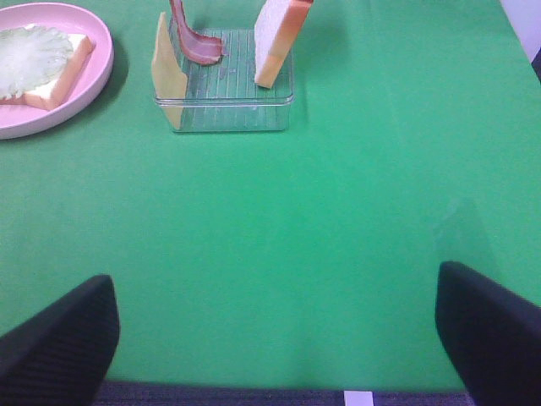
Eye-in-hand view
I want to know how far the point at (127, 293) is from the camera. Write numbers in words.

thirteen inches

Nearer to camera: the point at (237, 24), or the point at (373, 391)?

the point at (373, 391)

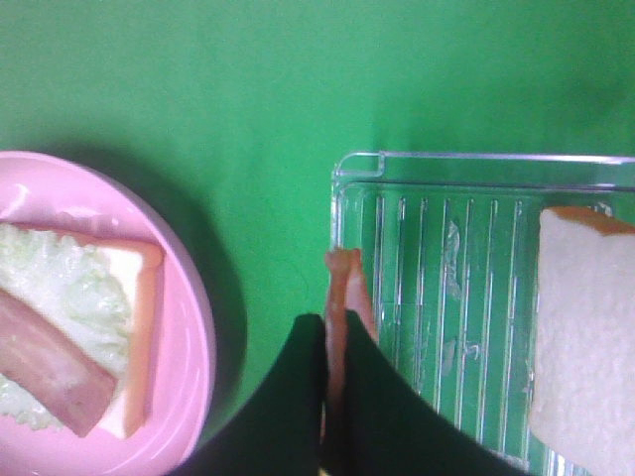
I want to know how far the point at (476, 447) is from the camera. Write numbers in words.

three inches

Nearer to camera: the point at (617, 361), or the point at (377, 230)?

the point at (617, 361)

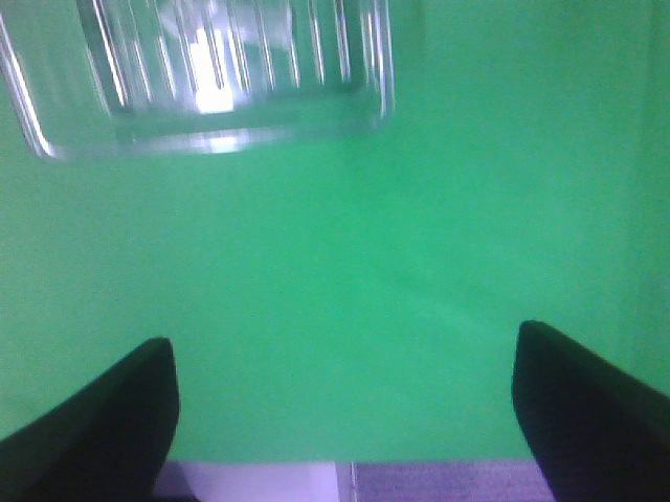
I want to know how far the point at (652, 471) is from the camera. Write numbers in words.

three inches

Nearer to camera: the point at (531, 461), or the point at (281, 178)?

the point at (281, 178)

